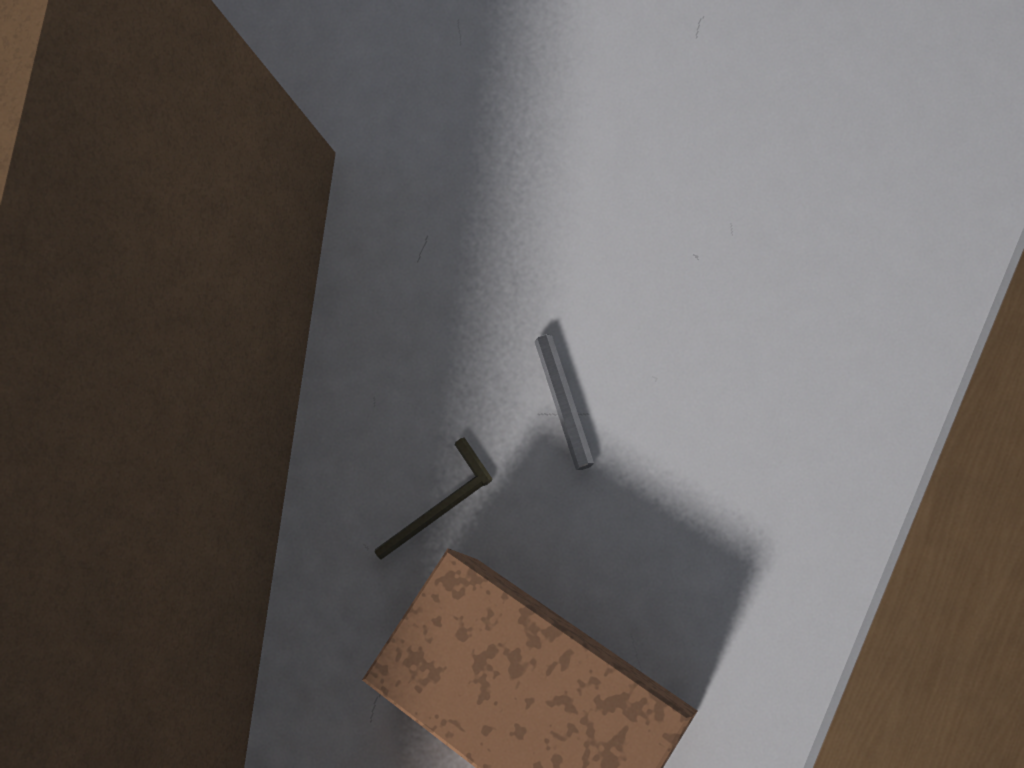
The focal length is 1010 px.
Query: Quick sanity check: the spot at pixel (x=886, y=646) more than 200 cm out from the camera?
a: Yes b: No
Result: b
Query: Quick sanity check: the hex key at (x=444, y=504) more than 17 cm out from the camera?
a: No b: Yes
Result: b
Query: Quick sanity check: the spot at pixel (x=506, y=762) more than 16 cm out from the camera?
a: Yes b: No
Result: a
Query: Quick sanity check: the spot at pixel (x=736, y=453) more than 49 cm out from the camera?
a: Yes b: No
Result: b
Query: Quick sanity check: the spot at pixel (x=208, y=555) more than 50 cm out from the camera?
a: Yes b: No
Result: b
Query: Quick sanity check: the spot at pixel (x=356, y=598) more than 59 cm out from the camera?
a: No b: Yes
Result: a
